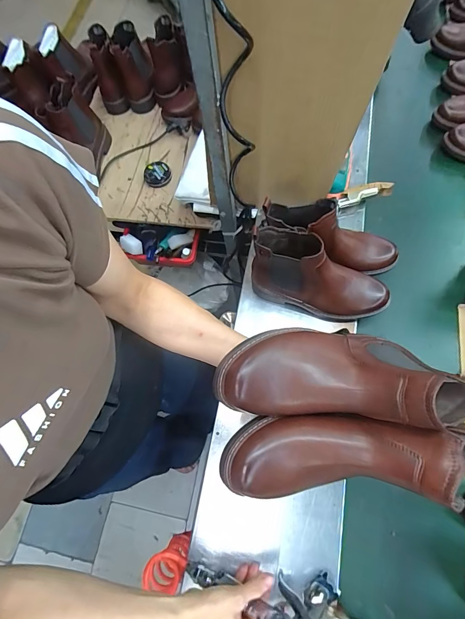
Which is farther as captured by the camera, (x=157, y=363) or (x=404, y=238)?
(x=404, y=238)

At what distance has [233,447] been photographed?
35.6 centimetres

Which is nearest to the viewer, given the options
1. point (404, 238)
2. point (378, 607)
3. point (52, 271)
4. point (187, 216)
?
point (52, 271)

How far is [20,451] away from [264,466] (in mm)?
228

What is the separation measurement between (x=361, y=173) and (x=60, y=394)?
762 mm

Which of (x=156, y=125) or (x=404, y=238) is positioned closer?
(x=404, y=238)

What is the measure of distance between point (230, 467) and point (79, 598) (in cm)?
22.2

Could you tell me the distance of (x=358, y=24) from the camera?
1.246ft

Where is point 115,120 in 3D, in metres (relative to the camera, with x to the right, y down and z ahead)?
(-0.369, -0.595, 1.026)

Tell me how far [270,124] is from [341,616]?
73.2cm

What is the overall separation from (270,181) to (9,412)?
0.56 metres

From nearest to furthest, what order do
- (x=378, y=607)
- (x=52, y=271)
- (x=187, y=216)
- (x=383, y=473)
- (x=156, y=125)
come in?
1. (x=52, y=271)
2. (x=383, y=473)
3. (x=378, y=607)
4. (x=187, y=216)
5. (x=156, y=125)

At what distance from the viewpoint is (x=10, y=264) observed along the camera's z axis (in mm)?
205

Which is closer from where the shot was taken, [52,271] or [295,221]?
[52,271]

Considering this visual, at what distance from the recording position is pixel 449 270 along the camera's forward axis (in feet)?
2.26

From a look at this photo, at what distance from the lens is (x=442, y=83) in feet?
2.86

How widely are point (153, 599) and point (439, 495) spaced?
0.35 meters

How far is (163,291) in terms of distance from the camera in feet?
1.40

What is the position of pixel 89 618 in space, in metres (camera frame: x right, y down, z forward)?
(-0.154, 0.334, 0.352)

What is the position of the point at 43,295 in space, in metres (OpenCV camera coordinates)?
(-0.130, -0.010, 0.225)

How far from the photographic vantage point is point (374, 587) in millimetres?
500

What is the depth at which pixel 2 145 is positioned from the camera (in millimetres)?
183

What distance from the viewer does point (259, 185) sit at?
2.140 ft
